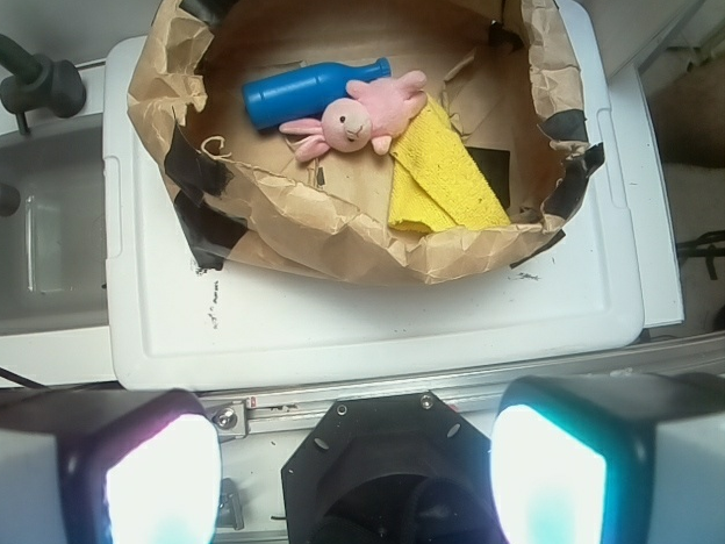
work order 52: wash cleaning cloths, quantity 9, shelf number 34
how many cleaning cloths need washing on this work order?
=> the work order lists 9 cleaning cloths to wash.
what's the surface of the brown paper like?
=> crinkled and creased
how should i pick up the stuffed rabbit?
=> grip it gently around its body
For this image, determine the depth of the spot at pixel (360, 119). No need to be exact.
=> 27 cm.
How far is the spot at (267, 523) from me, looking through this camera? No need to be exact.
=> 27 cm.
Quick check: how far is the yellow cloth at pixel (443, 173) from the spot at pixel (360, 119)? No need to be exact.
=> 7 cm.
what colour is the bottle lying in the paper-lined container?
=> bright blue
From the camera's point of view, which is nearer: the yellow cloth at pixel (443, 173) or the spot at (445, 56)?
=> The yellow cloth at pixel (443, 173).
